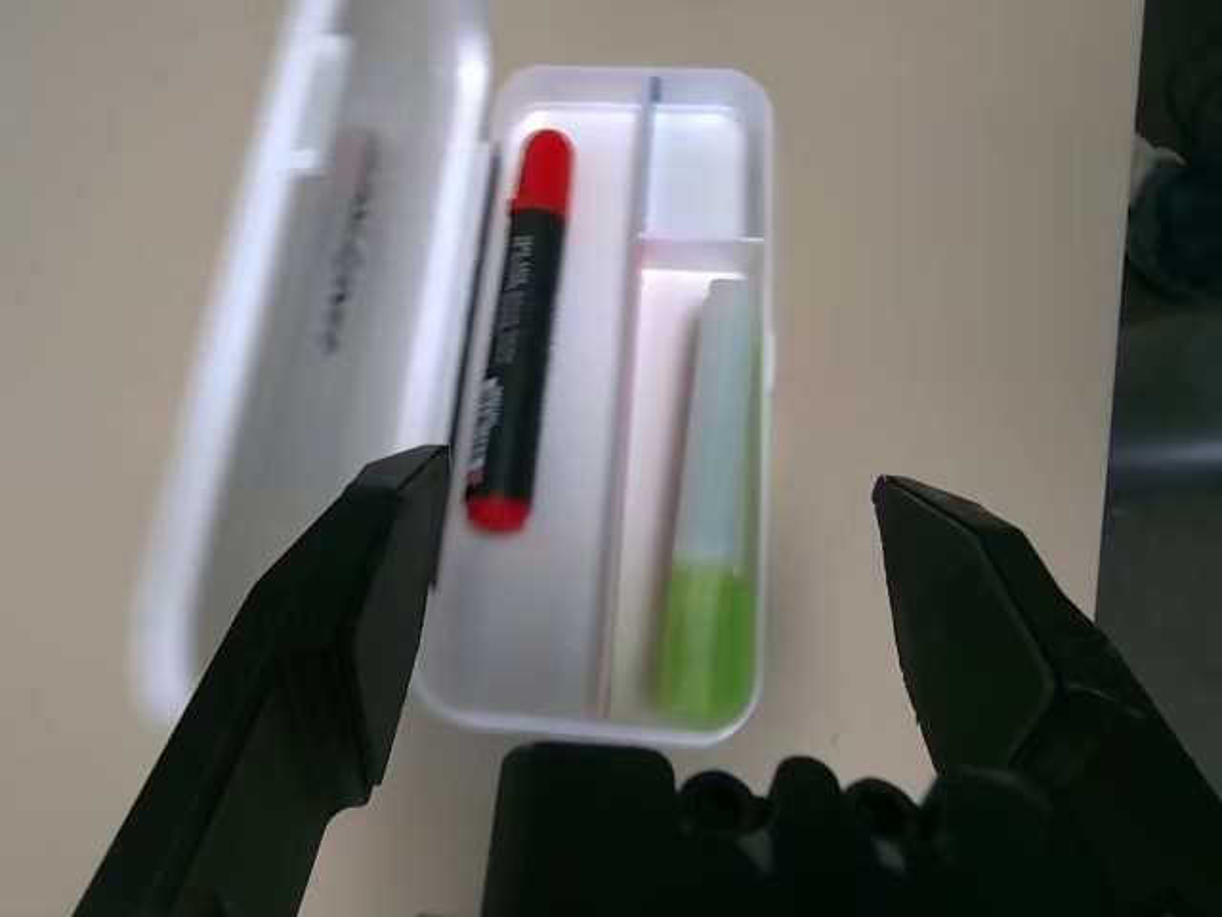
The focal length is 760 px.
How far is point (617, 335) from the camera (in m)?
0.220
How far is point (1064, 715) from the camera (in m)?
0.075
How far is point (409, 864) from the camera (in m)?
0.182
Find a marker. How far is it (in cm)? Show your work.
Location: (499, 469)
Edge pixels: (495, 328), (550, 334)
Apparent size = √((550 - 495)² + (334 - 328)²) = 55 px
Actual size ≈ 1.5 cm
Distance = focal length · actual size / apparent size = 760 · 1.5 / 55 = 20.7 cm
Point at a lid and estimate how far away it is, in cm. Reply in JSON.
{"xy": [325, 373], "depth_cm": 15.1}
